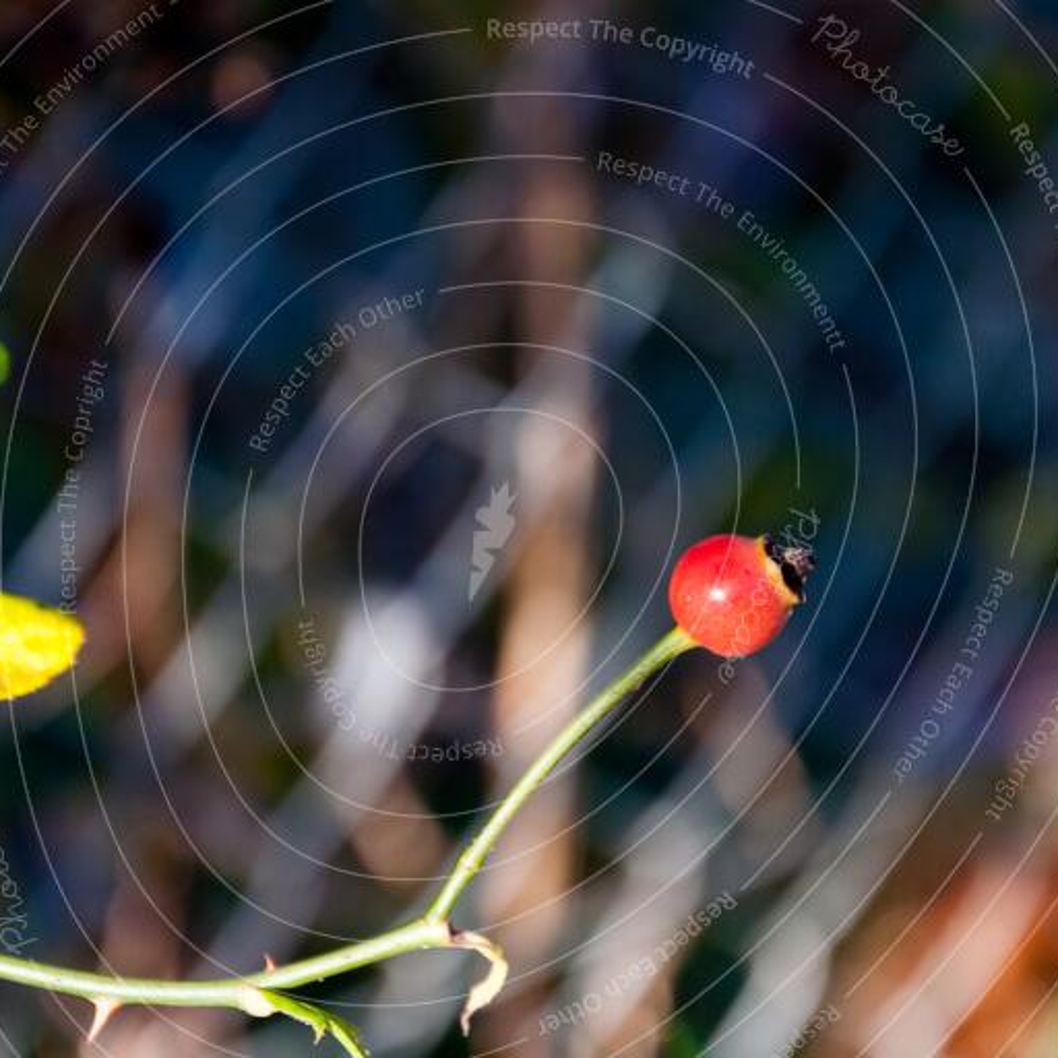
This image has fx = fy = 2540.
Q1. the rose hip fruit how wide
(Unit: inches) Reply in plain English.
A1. Probably around 0.5 inches.

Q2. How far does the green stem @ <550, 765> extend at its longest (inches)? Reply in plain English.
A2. 1.4 inches, roughly.

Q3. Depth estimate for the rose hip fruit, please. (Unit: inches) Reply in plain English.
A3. I'd say 10.2 inches.

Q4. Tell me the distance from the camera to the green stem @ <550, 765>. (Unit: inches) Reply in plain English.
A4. About 9.3 inches from the camera.

